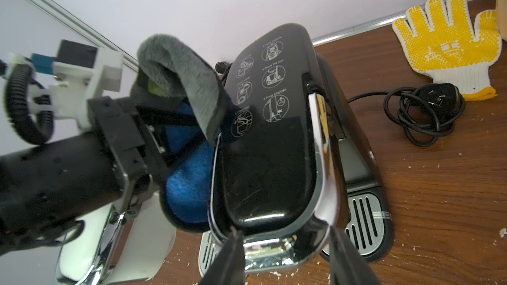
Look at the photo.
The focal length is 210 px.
**Question:** If x were measured rightward from the left edge, which of the yellow glove and the image centre would have the higher x, the centre or the object?
**Answer:** the object

**Question:** From the wrist camera's view, if the gripper slides left, is it moving away from or toward the yellow glove?
**Answer:** away from

